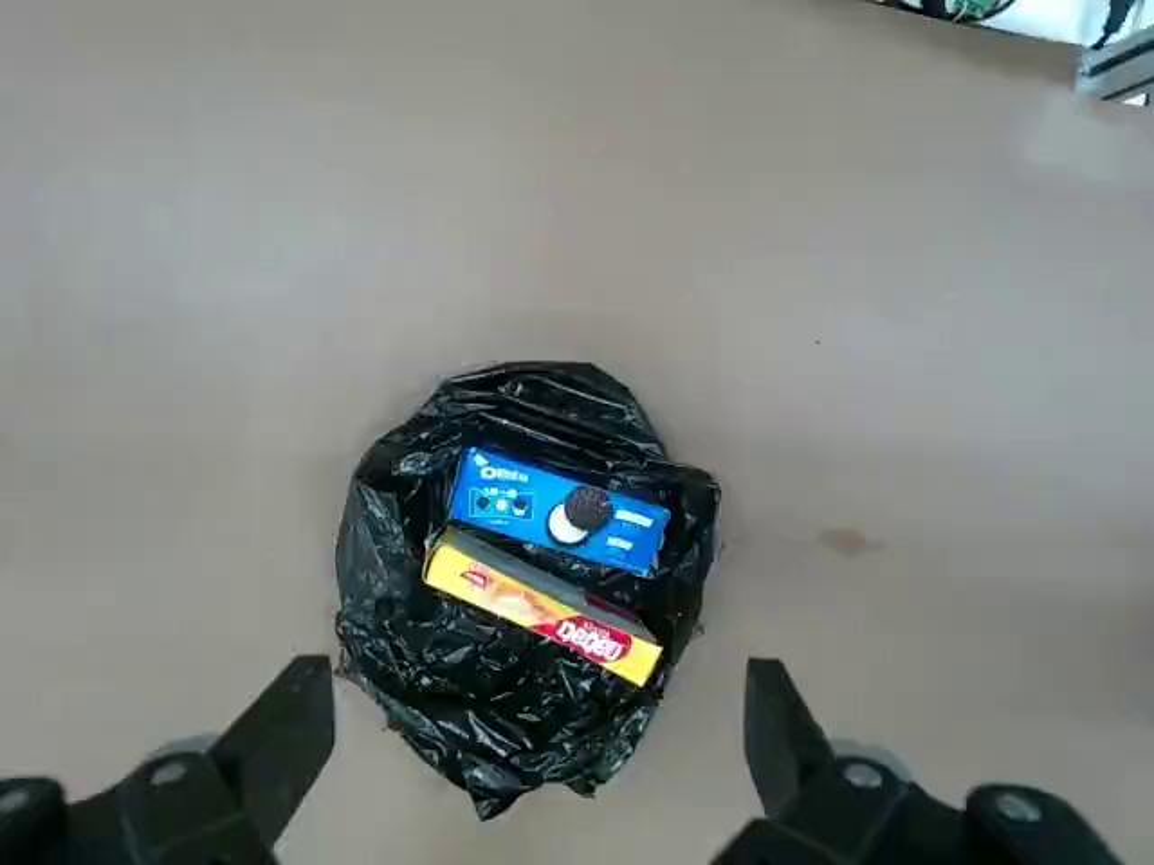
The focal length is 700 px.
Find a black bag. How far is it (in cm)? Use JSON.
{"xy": [502, 710], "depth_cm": 63.5}
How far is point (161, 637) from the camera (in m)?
0.616
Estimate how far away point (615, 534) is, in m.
0.591
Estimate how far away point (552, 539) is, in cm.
58.7
